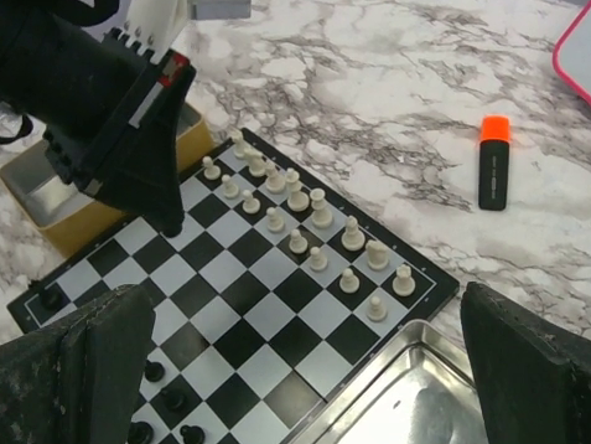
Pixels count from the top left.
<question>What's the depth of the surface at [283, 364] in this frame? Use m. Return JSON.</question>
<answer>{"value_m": 0.411}</answer>
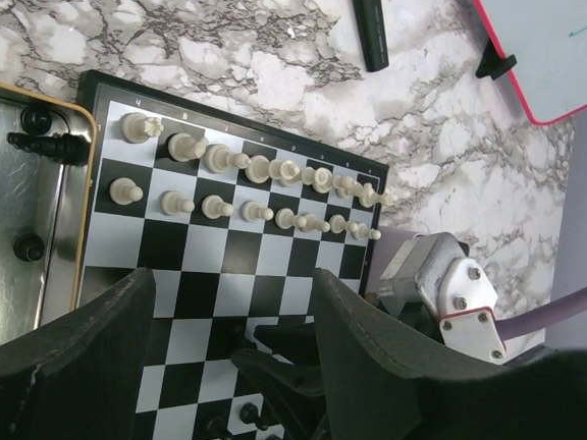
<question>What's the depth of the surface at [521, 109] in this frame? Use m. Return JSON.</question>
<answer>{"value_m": 0.630}</answer>
